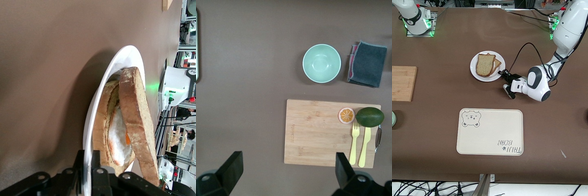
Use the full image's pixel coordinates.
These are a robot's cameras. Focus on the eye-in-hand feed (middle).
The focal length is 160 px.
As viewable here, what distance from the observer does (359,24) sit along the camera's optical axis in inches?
20.53

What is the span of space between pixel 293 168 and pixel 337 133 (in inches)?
8.40

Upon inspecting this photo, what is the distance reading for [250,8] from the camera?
53.6 centimetres

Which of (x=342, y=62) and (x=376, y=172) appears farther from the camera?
(x=376, y=172)

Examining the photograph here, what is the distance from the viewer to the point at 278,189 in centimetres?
60.6

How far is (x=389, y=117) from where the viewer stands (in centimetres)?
55.1

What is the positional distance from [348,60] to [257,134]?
1.373 feet

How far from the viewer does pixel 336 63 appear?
50.0 cm

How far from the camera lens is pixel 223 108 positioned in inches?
22.88

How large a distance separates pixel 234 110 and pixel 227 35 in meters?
0.261

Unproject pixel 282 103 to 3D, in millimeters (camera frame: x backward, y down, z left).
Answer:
(-567, 20, 42)

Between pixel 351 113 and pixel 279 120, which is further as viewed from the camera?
pixel 279 120

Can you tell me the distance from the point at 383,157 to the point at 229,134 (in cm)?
58.0

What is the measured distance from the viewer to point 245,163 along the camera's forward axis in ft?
1.971

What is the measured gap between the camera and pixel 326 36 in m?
0.532

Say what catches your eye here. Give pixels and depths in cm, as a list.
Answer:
- cutting board (326, 132): 55.6 cm

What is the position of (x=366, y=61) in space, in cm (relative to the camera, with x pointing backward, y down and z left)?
(-51.6, -12.4, -24.4)
